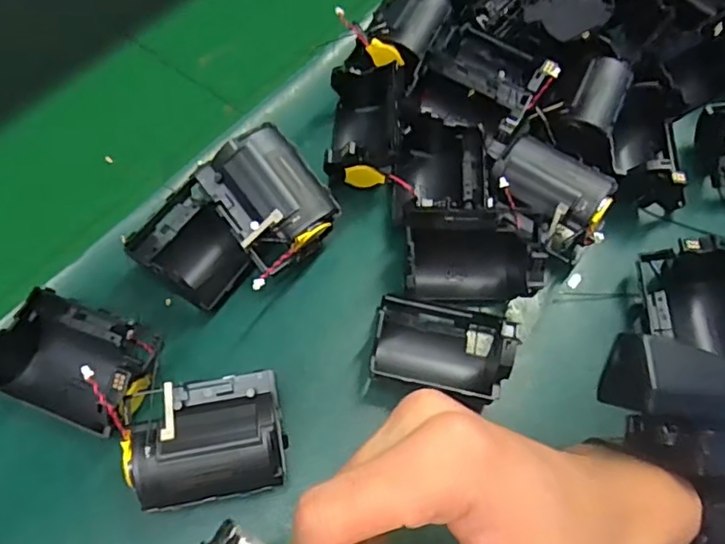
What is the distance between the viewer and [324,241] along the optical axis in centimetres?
34.9

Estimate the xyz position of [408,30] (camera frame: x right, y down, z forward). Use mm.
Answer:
(29, -155, 374)

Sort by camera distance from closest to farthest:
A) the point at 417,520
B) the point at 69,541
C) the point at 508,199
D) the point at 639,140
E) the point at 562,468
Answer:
the point at 417,520 < the point at 562,468 < the point at 69,541 < the point at 508,199 < the point at 639,140

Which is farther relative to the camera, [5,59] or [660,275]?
[5,59]

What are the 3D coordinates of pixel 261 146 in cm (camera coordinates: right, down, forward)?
(-5.3, -6.6, 30.7)

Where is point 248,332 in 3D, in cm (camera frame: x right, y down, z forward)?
(-6.3, 3.4, 32.3)

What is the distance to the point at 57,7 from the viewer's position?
0.529m

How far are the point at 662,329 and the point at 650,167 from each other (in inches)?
3.63

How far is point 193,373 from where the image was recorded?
0.310 m

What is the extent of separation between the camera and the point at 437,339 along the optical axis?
0.320 metres

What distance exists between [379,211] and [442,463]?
0.211m

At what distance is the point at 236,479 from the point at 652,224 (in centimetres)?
29.2

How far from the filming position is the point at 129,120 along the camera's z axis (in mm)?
394

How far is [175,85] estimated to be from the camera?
412 mm

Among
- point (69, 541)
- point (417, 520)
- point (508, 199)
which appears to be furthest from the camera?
point (508, 199)

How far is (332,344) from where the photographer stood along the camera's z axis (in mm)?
322

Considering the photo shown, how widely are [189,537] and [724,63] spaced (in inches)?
17.41

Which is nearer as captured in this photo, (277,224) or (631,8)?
(277,224)

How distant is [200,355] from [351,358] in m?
0.082

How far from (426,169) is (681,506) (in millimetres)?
229

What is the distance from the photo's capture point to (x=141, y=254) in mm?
308

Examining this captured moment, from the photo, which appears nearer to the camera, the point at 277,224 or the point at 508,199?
the point at 277,224

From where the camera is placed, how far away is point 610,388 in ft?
0.762
